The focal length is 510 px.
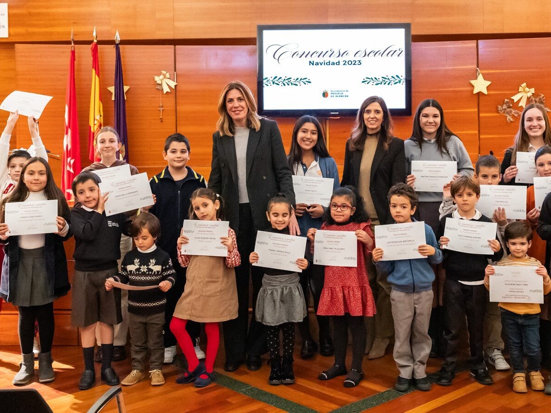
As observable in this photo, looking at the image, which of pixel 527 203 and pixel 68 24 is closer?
pixel 527 203

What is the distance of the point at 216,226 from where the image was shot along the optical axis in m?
3.06

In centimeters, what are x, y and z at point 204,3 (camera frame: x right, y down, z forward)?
(-83, -238, 601)

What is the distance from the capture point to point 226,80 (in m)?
5.97

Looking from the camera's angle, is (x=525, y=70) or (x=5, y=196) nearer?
(x=5, y=196)

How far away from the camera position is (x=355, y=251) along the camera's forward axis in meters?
2.98

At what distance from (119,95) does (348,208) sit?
3805 millimetres

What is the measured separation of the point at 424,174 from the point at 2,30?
5508 millimetres

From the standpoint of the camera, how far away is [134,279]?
315 cm

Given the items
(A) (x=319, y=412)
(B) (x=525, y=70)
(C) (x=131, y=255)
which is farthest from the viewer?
(B) (x=525, y=70)

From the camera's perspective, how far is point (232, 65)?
5938mm

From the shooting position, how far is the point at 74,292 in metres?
3.19

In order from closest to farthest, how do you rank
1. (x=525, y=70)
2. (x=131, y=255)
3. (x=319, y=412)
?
(x=319, y=412) < (x=131, y=255) < (x=525, y=70)

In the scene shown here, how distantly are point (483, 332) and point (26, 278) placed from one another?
9.63ft

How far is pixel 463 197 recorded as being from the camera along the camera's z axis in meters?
2.92

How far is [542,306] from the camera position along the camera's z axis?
298cm

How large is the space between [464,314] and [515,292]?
1.17ft

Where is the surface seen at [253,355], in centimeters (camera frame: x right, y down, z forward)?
(-14, 99, 338)

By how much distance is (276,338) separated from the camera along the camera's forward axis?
10.3 ft

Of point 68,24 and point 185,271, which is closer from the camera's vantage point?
point 185,271

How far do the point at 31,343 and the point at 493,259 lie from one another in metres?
2.92

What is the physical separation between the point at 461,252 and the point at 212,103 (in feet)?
12.6

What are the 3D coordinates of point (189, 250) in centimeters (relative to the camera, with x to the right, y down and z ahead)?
(-52, 27, 311)
